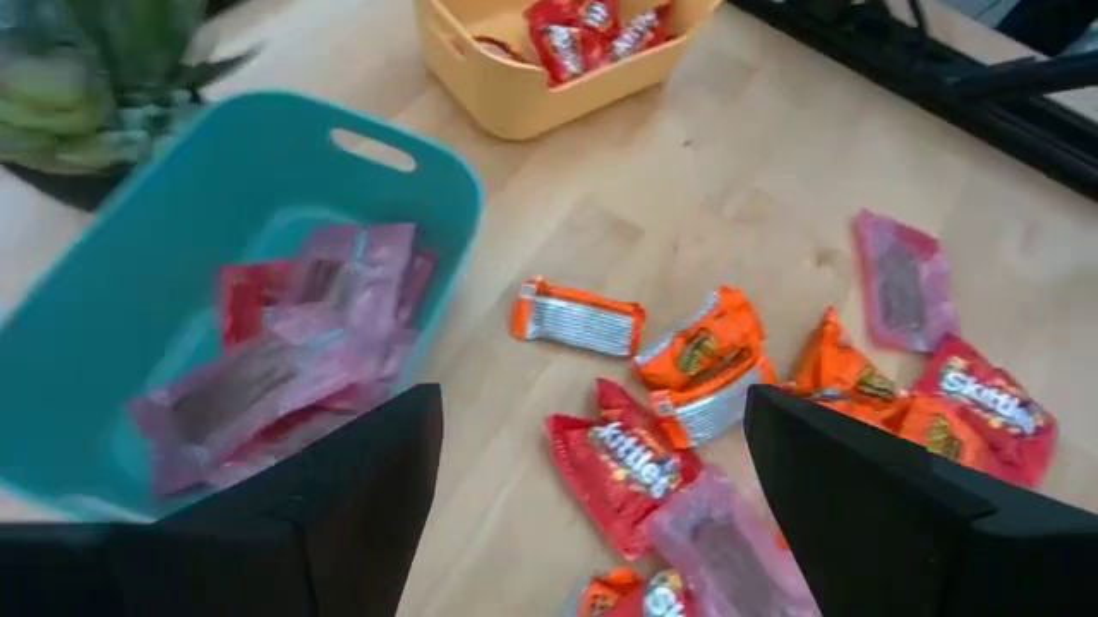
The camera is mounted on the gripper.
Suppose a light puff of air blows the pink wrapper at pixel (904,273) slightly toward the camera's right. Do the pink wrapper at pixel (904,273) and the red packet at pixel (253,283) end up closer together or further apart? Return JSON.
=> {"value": "further apart"}
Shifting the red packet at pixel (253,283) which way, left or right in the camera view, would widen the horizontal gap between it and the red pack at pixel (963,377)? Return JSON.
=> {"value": "left"}
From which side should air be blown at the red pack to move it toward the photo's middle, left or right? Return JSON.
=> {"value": "right"}
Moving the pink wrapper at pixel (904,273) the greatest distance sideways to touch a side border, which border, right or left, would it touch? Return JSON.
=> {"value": "left"}
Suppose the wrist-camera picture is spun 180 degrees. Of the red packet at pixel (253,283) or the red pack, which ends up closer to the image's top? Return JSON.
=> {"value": "the red pack"}
